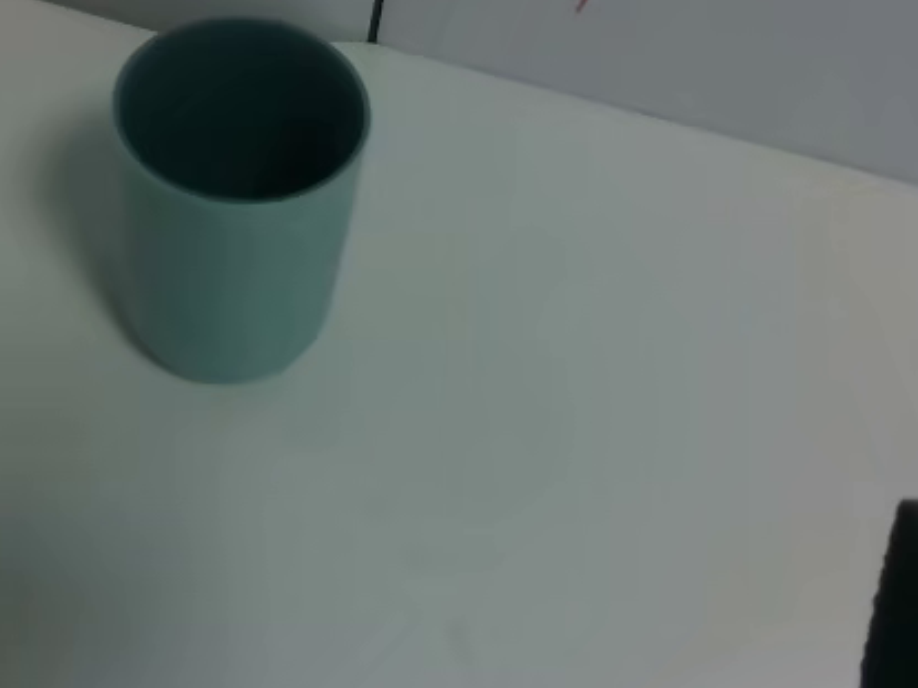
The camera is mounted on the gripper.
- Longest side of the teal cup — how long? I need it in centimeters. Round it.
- 11cm
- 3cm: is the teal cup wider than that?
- yes
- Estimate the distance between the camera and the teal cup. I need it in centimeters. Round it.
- 42cm
